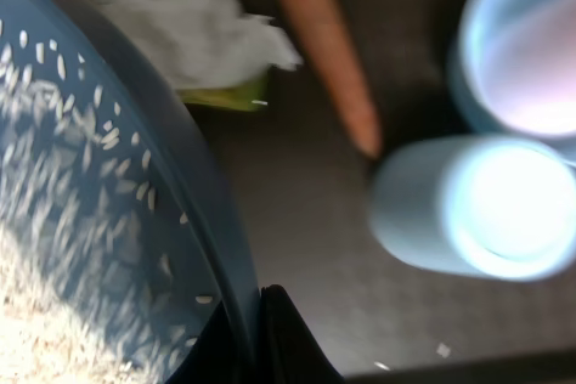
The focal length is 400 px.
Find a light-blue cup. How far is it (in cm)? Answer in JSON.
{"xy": [481, 214], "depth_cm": 15.1}
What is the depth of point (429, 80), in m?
0.243
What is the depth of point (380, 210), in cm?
22.1
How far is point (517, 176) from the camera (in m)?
0.150
